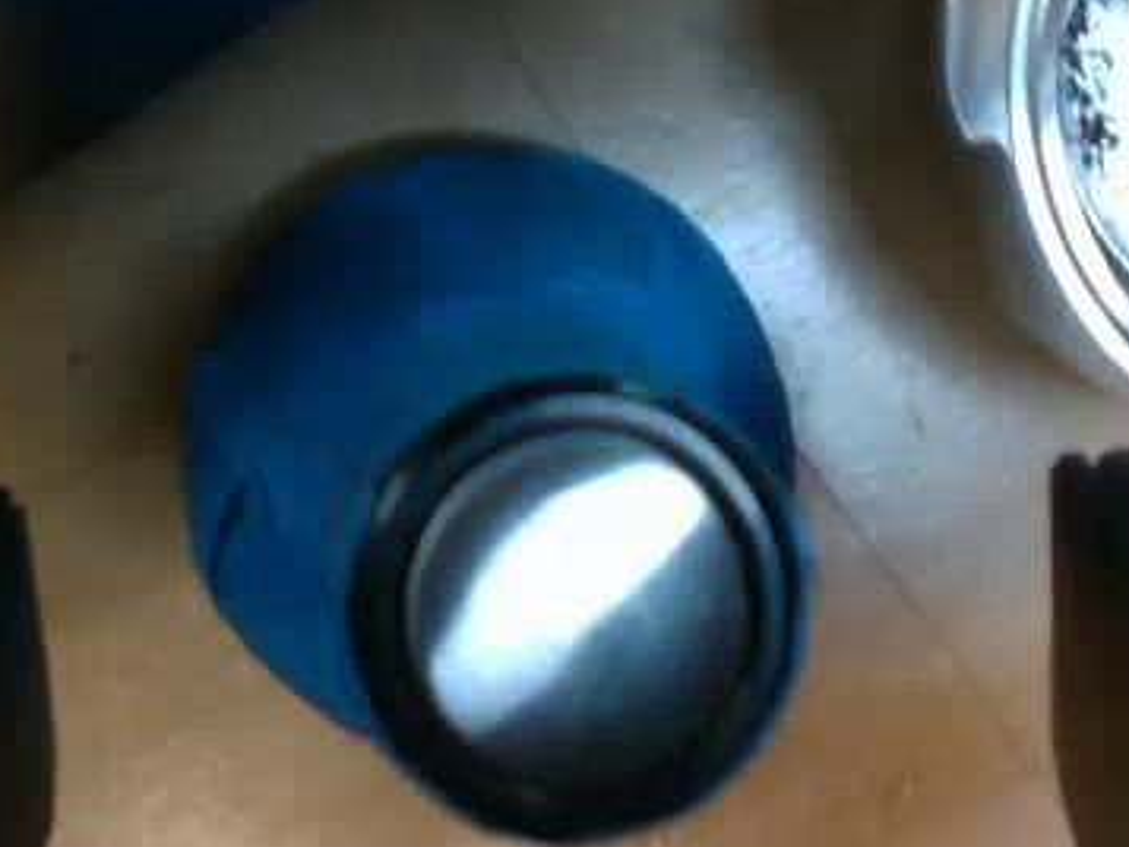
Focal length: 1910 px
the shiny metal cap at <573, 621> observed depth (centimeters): 9.9
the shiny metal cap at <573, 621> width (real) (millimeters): 22
